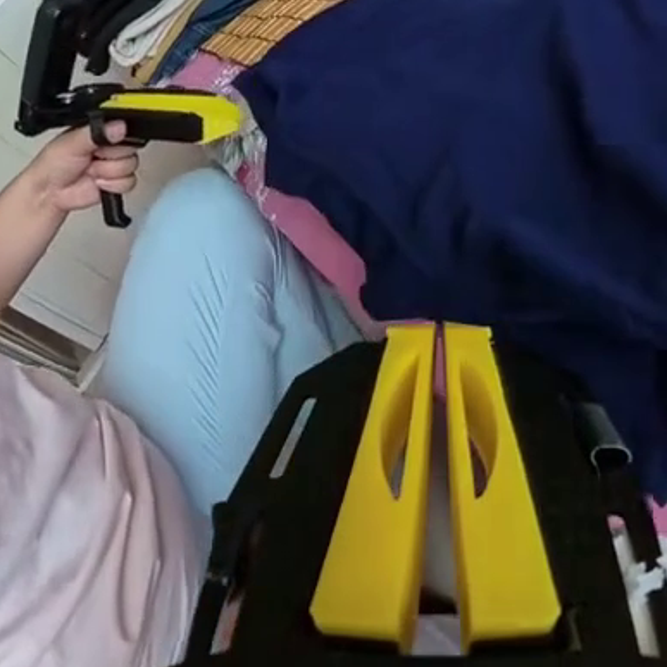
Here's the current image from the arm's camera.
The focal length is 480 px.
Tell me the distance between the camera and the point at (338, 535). Estimated at 7.0 centimetres.
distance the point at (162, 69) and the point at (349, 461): The distance is about 87.2 centimetres.
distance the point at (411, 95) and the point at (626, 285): It's about 19.7 centimetres.
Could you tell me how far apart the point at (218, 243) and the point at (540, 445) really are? Just about 46.5 centimetres.
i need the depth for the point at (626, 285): It's about 16.1 centimetres away.
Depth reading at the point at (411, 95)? Estimated at 28.8 centimetres.
